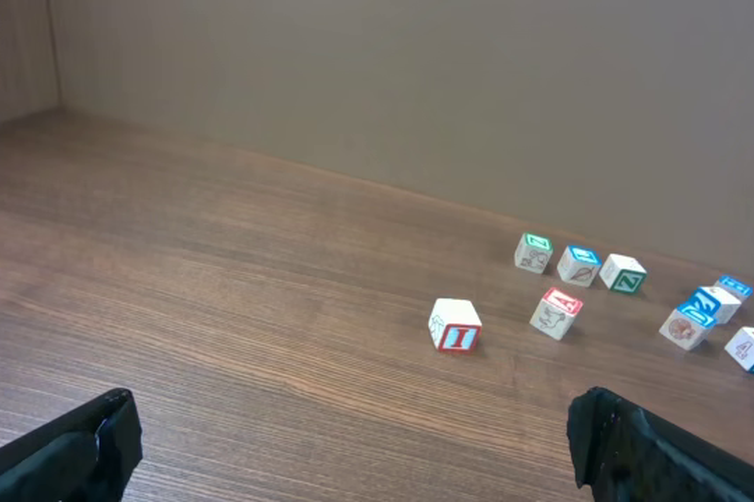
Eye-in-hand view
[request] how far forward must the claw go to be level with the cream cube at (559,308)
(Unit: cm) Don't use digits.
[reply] twenty-six centimetres
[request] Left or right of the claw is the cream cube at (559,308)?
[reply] right
